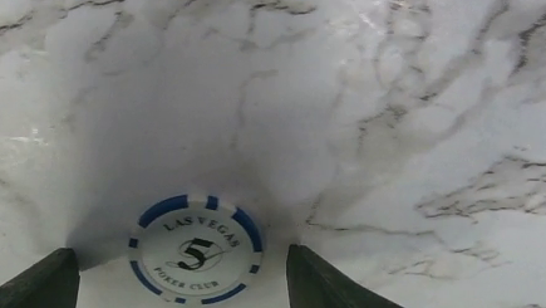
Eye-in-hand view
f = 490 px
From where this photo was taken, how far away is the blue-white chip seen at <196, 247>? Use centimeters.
15.0 cm
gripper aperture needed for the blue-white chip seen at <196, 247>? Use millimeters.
41 mm
